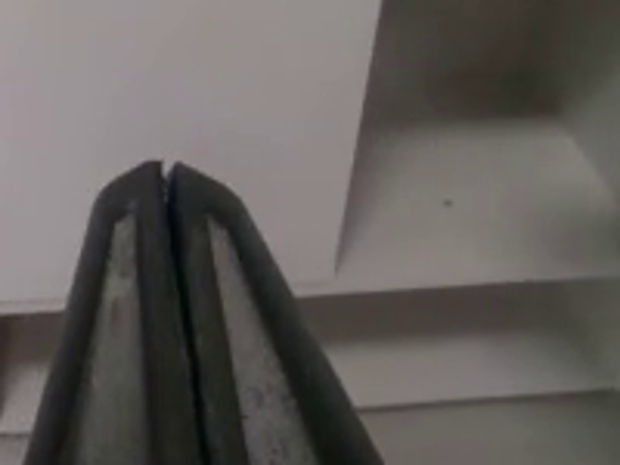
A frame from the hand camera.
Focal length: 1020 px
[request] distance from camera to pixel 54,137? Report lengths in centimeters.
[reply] It's about 50 centimeters away.
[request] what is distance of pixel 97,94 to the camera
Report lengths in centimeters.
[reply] The camera is 49 centimeters from pixel 97,94.
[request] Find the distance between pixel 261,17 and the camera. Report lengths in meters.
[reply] I'd say 0.49 meters.
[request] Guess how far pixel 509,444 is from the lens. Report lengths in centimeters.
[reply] Roughly 71 centimeters.
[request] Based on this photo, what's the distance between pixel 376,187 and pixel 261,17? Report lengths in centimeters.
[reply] Around 22 centimeters, point to point.
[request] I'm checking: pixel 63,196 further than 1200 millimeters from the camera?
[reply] No.
